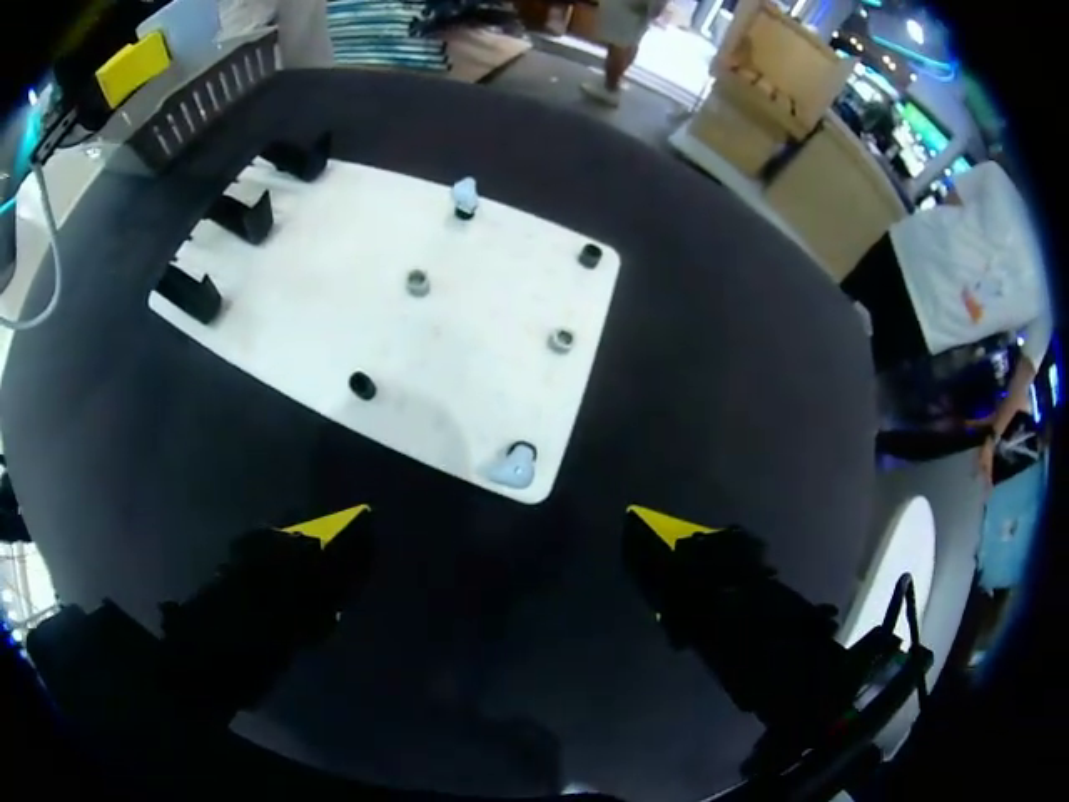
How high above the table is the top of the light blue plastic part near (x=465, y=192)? It reaches 37 millimetres.
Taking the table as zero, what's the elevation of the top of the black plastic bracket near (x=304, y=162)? Its top is 37 millimetres up.
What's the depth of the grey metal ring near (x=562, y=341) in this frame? That's 179 millimetres.
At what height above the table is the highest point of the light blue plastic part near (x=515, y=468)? Its top is 39 millimetres up.
